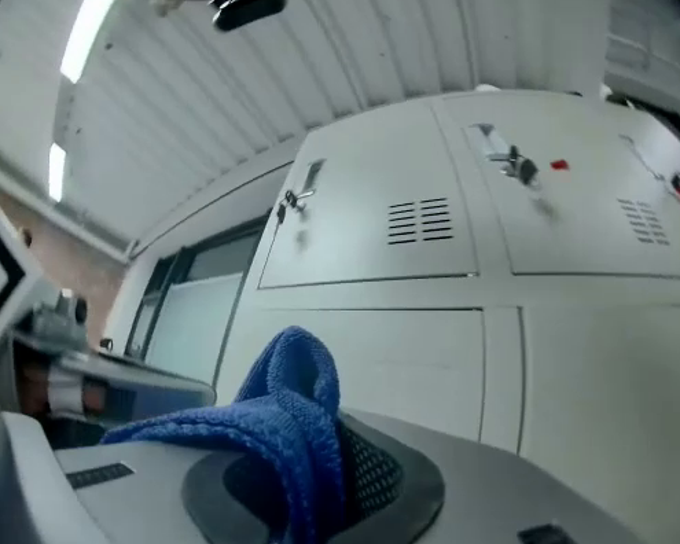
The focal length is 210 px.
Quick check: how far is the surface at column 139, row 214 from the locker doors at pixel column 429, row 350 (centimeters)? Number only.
356.8
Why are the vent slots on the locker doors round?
They aren't round; they're narrow horizontal slits.
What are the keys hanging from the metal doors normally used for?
Locking and unlocking the doors.
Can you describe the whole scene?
The view looks up at a row of pale metal lockers under a ribbed ceiling with bright strip lights. In the foreground, a blue towel-like fabric is draped through a dark-rimmed opening in a grey surface. A glass-paned window or door frame is off to the left.
